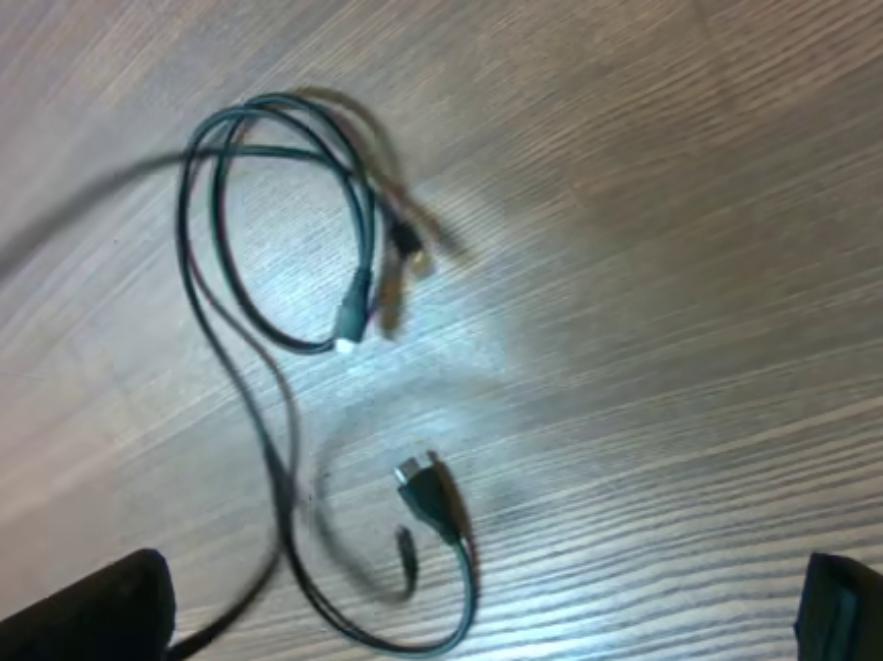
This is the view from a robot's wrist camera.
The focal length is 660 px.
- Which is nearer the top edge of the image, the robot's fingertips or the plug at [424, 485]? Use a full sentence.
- The plug at [424, 485] is closer to the top edge than the robot's fingertips.
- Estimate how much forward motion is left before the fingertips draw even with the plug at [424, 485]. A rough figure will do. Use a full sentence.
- In the gripper's forward direction, the gap from the tips to the plug at [424, 485] measures 22 centimeters.
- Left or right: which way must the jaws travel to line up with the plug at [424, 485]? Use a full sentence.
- In this image, the plug at [424, 485] sits on the gripper's left.
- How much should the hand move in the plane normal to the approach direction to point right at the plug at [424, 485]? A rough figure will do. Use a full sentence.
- The gripper should go 4 centimeters to the left and 15 centimeters down.
